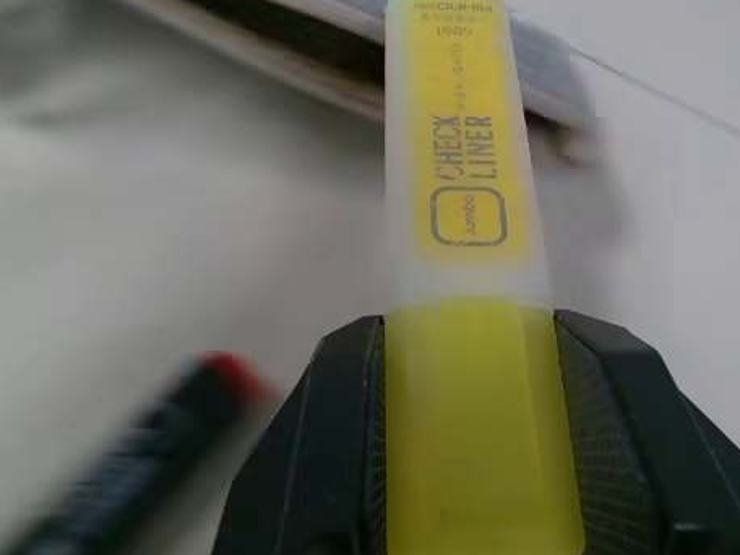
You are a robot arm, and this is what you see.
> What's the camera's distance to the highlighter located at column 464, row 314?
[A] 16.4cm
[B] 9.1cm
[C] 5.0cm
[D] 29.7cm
B
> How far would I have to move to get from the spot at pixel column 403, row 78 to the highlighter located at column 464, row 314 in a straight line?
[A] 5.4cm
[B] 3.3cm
A
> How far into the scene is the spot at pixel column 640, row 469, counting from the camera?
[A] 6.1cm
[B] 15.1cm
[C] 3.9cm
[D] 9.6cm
A
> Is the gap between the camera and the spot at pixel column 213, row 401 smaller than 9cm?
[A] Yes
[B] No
B
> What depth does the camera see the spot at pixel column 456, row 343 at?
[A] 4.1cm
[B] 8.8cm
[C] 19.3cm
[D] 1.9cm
B
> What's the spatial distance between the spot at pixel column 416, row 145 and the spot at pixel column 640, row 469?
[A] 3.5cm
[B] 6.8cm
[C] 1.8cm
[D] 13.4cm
B
